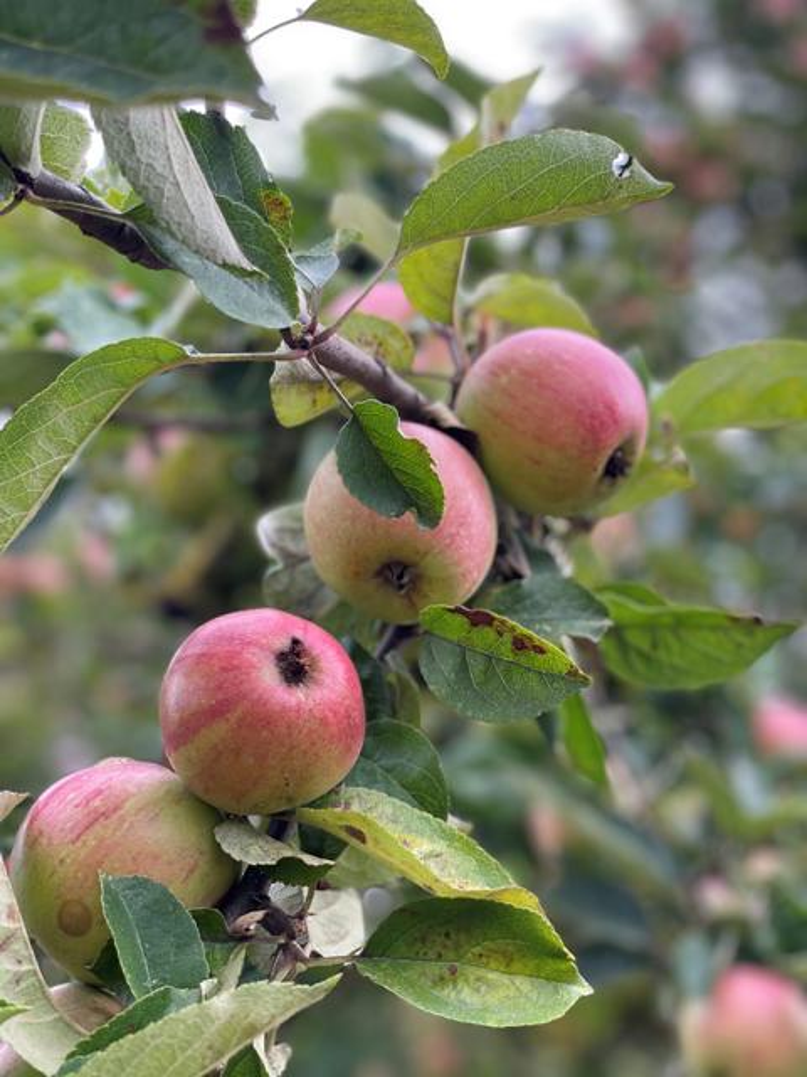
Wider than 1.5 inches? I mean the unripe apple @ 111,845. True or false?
True
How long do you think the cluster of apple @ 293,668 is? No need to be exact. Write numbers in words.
Ten inches
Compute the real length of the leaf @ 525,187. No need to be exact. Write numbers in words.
Three inches
